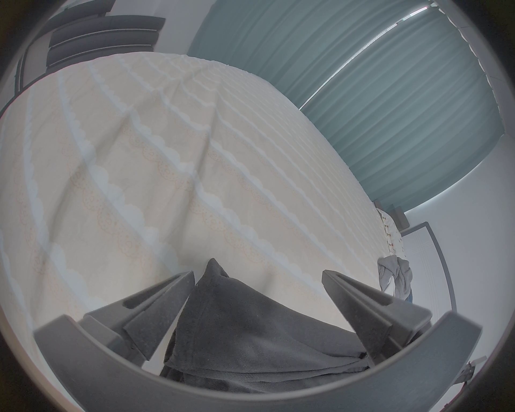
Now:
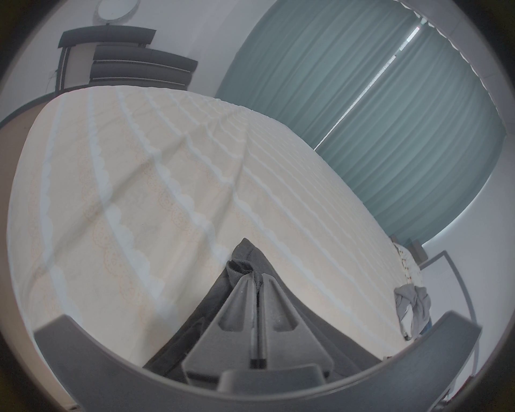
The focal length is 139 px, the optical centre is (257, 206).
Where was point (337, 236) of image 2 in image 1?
[325, 214]
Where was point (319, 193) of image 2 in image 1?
[306, 163]
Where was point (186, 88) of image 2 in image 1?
[152, 48]
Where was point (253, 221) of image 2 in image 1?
[226, 219]
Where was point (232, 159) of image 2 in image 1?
[195, 133]
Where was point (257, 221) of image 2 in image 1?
[231, 217]
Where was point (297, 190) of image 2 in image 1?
[281, 162]
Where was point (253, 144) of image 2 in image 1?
[226, 107]
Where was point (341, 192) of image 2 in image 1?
[328, 159]
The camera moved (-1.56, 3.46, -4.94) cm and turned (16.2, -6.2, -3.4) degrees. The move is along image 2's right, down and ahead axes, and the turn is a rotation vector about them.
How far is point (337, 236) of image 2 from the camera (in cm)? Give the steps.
Same point in image 1: (325, 214)
Lens distortion: too large to triangulate
Depth ≈ 31.5 cm
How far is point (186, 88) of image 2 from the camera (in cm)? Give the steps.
Same point in image 1: (152, 48)
Lens distortion: too large to triangulate
Depth ≈ 135.7 cm
